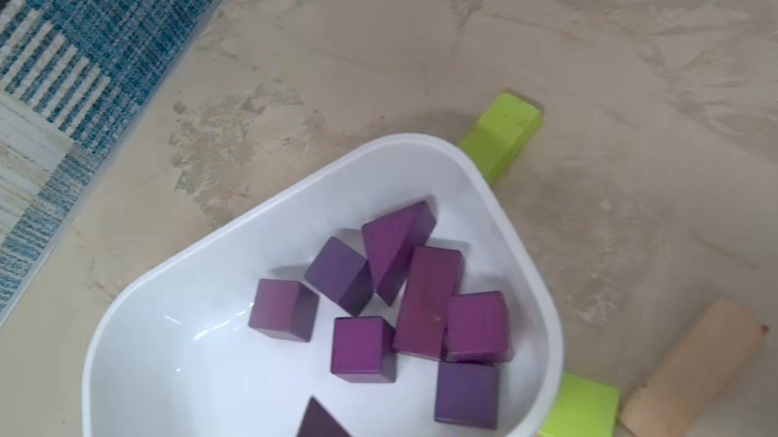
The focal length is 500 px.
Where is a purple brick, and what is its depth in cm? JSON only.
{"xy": [392, 234], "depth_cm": 29.3}
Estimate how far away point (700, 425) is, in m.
0.233
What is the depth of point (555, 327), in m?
0.208
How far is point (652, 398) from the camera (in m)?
0.232
